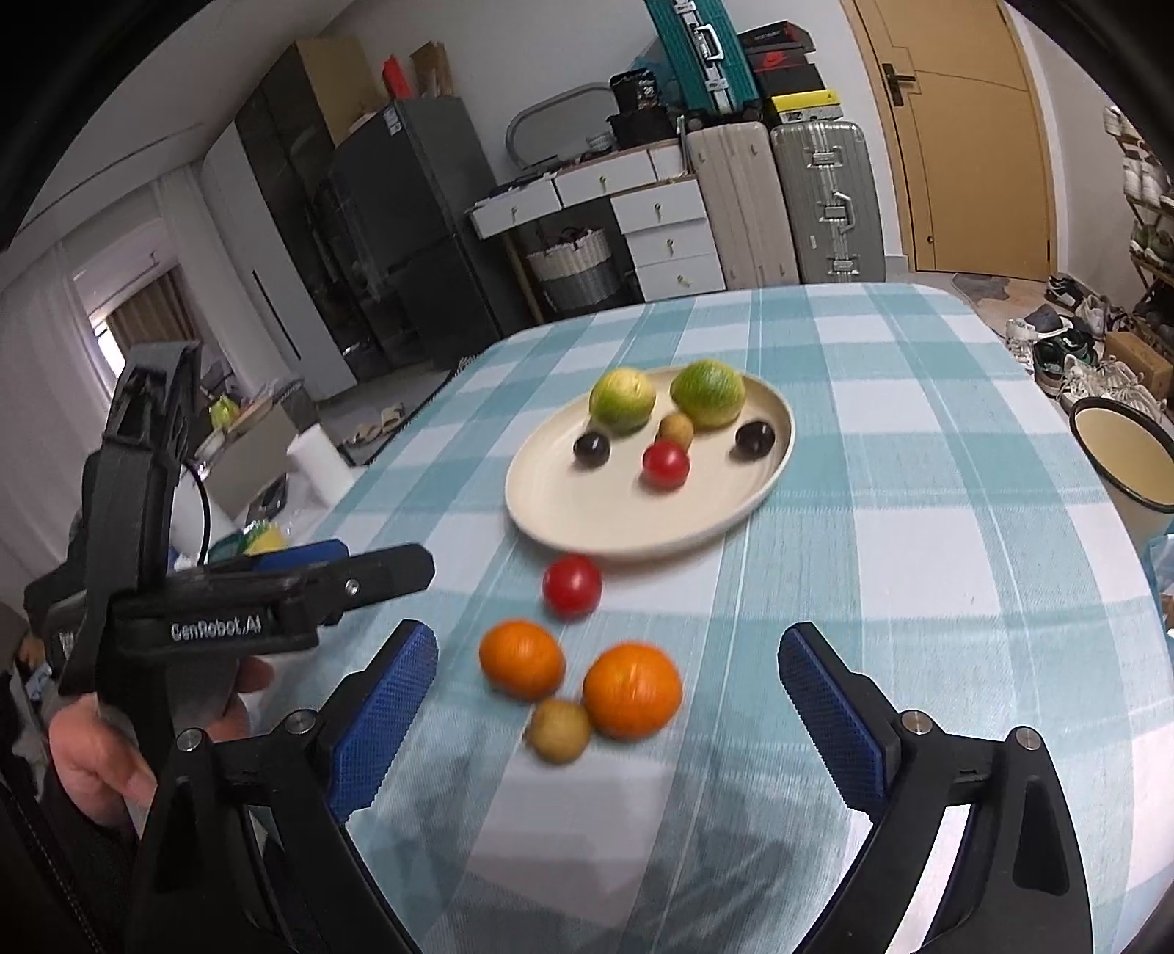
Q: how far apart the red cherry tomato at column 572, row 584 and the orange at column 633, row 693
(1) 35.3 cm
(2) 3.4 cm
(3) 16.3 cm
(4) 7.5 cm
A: (4) 7.5 cm
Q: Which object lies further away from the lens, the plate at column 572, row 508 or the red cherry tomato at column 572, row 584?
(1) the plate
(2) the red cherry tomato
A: (1) the plate
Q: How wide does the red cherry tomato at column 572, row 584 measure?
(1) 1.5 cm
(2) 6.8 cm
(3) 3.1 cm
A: (3) 3.1 cm
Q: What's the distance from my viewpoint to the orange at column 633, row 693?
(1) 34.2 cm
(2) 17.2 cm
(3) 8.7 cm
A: (2) 17.2 cm
